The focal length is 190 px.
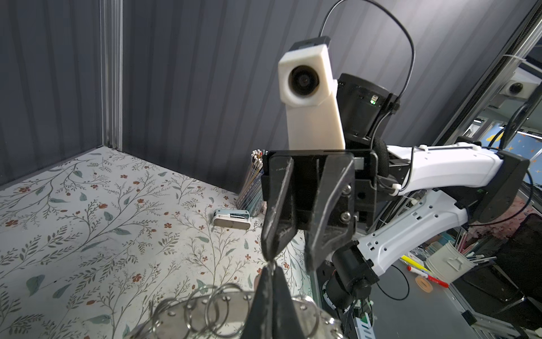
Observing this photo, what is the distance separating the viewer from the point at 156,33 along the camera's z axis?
531 millimetres

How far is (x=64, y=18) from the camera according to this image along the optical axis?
42.7 centimetres

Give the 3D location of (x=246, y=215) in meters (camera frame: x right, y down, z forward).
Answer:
(-0.073, 0.125, 0.554)

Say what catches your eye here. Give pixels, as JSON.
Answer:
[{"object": "split rings", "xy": [216, 305]}, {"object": "keyring", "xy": [199, 313]}]

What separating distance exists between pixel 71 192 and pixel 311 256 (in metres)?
0.595

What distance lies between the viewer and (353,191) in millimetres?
153

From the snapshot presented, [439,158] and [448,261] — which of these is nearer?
[439,158]

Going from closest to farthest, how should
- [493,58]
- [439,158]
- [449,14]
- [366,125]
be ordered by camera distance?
[366,125] → [439,158] → [449,14] → [493,58]

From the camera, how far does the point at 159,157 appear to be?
2.265ft

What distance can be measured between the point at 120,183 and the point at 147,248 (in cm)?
22.2

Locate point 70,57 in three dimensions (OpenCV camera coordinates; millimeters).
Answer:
(-491, -258, 466)

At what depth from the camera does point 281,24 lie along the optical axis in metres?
0.504

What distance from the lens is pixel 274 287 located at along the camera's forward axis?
7.8 cm

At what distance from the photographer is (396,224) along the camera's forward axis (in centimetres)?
39.2

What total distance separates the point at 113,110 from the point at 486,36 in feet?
3.546

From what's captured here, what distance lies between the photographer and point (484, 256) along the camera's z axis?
657 mm

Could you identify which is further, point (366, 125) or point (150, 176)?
point (150, 176)

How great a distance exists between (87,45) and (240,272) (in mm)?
664
